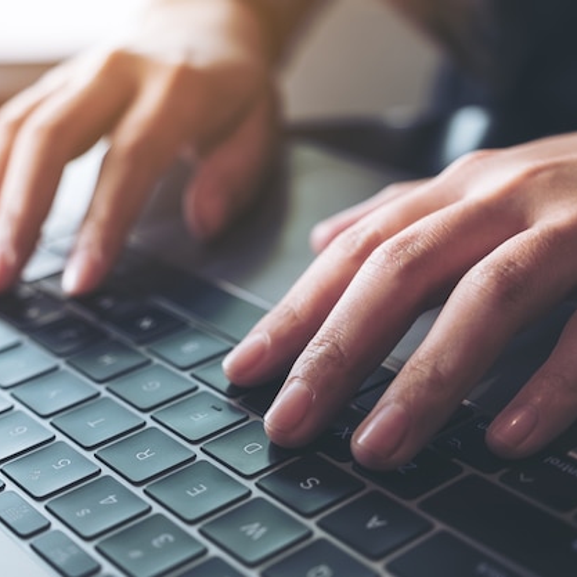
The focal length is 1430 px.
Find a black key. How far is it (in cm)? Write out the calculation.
Position in the image: (255, 532)
Edge pixels: (202, 533), (310, 530)
Size in the image = sqrt((310 - 202)**2 + (533 - 530)**2) = 108 px
Actual size ~ 2.2 cm
Distance = focal length * actual size / size in the image = 1430 * 2.2 / 108 = 29.1 cm
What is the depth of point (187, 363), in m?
0.357
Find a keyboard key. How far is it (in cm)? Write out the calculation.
Position in the image: (374, 525)
Edge pixels: (320, 522), (429, 527)
Size in the image = sqrt((429 - 320)**2 + (527 - 522)**2) = 109 px
Actual size ~ 2.2 cm
Distance = focal length * actual size / size in the image = 1430 * 2.2 / 109 = 28.9 cm
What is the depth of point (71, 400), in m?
0.345
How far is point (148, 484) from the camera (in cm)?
30.9
